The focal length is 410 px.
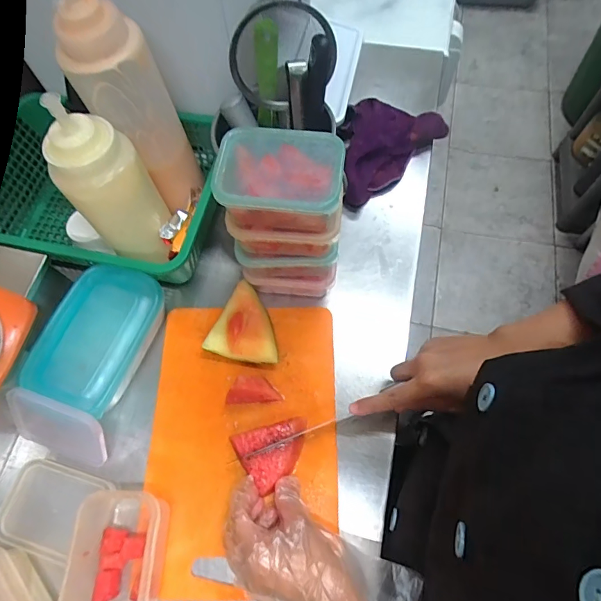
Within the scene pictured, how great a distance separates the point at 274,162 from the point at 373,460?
313mm

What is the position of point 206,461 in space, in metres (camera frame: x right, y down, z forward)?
(-0.100, 0.171, 0.433)

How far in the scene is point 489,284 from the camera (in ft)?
4.61

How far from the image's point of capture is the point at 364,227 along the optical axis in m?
0.54

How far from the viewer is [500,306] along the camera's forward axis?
137.4cm

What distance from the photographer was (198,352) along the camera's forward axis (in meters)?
0.48

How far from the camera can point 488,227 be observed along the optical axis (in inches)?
58.37

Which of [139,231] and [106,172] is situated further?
[139,231]

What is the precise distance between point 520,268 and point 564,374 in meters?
1.33

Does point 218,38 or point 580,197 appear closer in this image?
point 218,38

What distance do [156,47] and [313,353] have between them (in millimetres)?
384

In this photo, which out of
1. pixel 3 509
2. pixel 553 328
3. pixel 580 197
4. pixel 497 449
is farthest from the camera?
pixel 580 197

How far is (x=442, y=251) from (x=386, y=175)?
981mm

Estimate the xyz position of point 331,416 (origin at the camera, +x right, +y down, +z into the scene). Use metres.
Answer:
(0.033, 0.126, 0.442)

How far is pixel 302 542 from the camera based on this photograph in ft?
1.13

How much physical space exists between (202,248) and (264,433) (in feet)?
0.77

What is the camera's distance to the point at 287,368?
46.8 cm

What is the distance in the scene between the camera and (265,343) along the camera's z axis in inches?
18.23

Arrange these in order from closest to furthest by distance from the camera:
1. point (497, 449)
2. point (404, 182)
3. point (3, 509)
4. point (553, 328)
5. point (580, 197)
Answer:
point (497, 449) → point (553, 328) → point (3, 509) → point (404, 182) → point (580, 197)

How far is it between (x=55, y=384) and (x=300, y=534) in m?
0.29

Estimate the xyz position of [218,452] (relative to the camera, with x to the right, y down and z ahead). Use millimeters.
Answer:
(-88, 162, 437)

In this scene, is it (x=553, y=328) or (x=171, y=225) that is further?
(x=171, y=225)

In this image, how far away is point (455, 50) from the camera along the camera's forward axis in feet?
2.51
